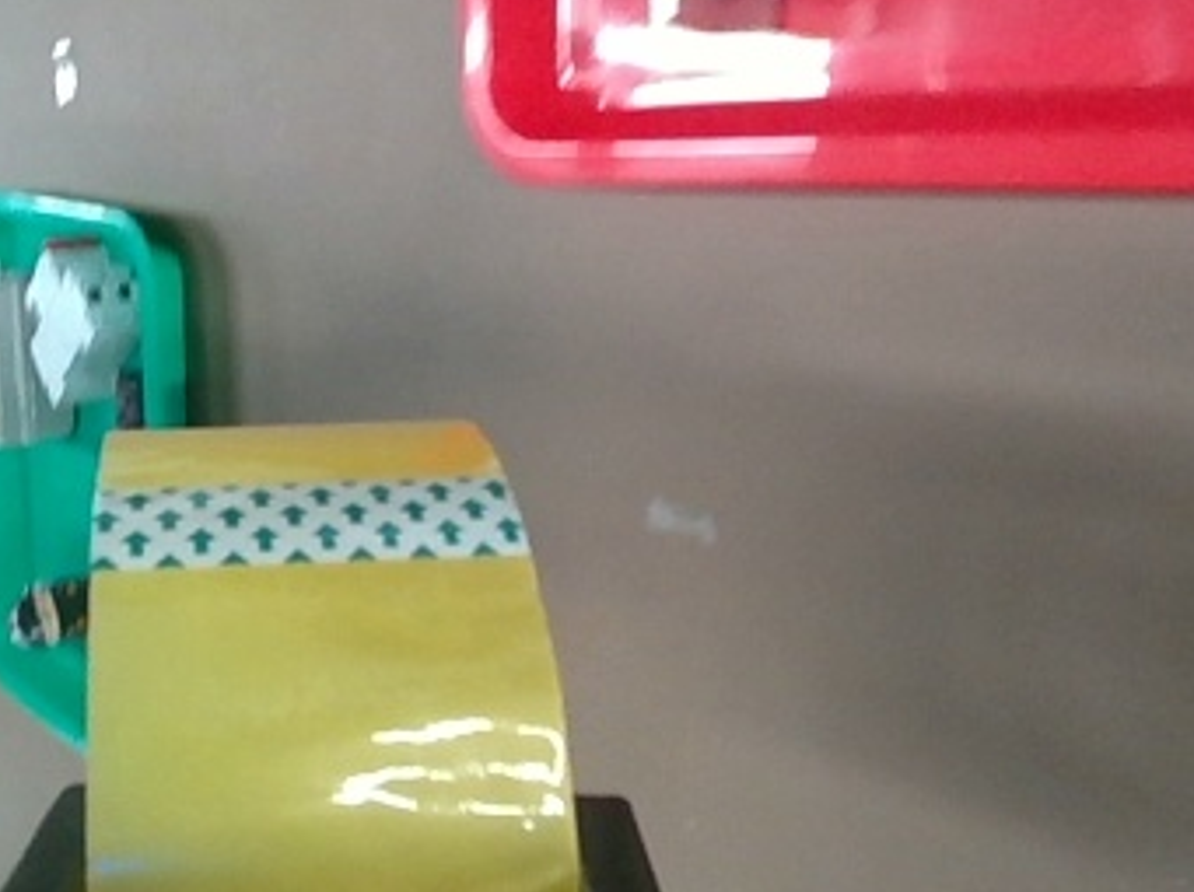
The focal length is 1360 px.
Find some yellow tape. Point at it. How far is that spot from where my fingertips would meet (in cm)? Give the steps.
Where the fingertips would meet: at (357, 865), depth: about 16.4 cm
Yellow tape: at (334, 830), depth: about 13.1 cm
Ahead = object depth - fingertip depth = 13.1 - 16.4 = -3.3 cm
Right of the fingertips: about 0.0 cm
Down from the fingertips: about -1.5 cm
Total distance = sqrt(ahead^2 + right^2 + down^2) = sqrt((-3.3)^2 + 0.0^2 + (-1.5)^2) = 3.6 cm
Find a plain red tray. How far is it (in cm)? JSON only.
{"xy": [1062, 19], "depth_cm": 34.4}
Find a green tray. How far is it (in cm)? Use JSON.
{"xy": [29, 508], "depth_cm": 88.9}
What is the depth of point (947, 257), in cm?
38.1
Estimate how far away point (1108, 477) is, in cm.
35.5
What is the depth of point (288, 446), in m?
0.166
